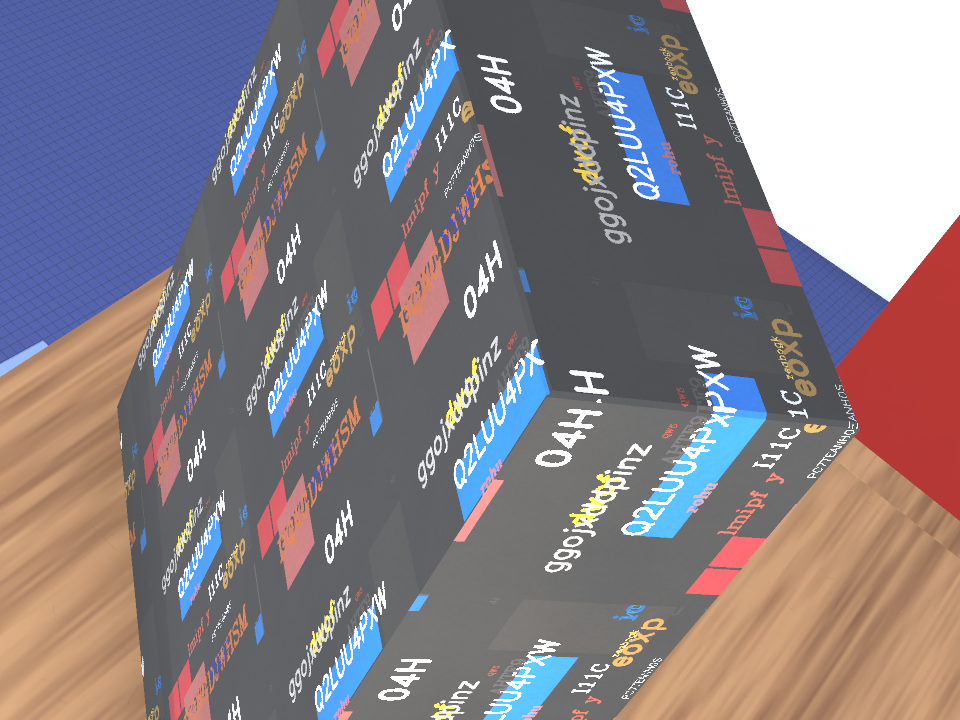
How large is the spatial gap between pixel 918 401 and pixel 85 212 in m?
1.418

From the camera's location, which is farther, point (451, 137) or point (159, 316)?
point (159, 316)

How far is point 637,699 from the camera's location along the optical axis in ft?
1.779

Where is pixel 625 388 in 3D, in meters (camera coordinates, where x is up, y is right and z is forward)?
(-0.005, 0.023, 0.291)

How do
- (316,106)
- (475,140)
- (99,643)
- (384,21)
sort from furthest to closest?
(99,643), (316,106), (384,21), (475,140)

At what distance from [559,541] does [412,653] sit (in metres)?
0.040

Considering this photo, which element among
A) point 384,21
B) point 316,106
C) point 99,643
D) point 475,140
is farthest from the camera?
point 99,643

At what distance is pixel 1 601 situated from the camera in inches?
18.94

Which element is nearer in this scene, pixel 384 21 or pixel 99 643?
pixel 384 21

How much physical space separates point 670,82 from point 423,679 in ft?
0.403

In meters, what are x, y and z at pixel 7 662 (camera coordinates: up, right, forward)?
(-0.077, -0.121, 0.470)

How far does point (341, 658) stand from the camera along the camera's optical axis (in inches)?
13.88

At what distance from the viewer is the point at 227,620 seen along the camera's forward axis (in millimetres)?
420

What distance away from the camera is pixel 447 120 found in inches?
13.05

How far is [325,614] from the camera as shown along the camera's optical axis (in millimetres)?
363

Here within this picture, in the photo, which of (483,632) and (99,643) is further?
(99,643)

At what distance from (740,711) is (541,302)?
0.953 feet

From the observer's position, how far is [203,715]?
43.0 cm

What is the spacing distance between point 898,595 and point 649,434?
0.343 meters

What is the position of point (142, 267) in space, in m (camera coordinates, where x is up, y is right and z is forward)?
(0.138, -0.503, 2.744)

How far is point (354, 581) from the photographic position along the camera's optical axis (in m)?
0.350

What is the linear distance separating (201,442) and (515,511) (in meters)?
0.164

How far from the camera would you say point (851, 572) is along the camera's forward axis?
2.011ft
